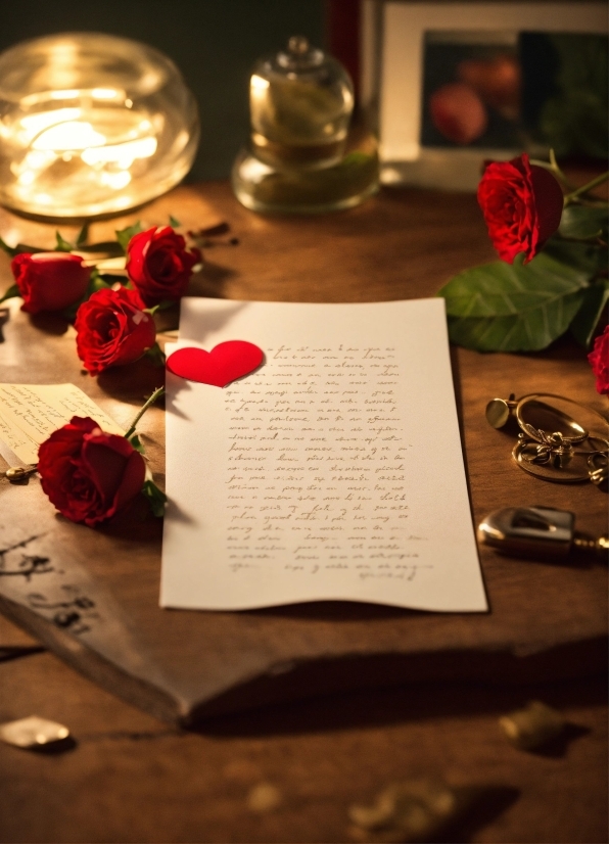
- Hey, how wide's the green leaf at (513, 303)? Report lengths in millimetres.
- 52 mm
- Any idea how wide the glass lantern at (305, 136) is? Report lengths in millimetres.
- 117 mm
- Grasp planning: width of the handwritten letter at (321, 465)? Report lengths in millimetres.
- 163 mm
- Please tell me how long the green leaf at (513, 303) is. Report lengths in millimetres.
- 81 mm
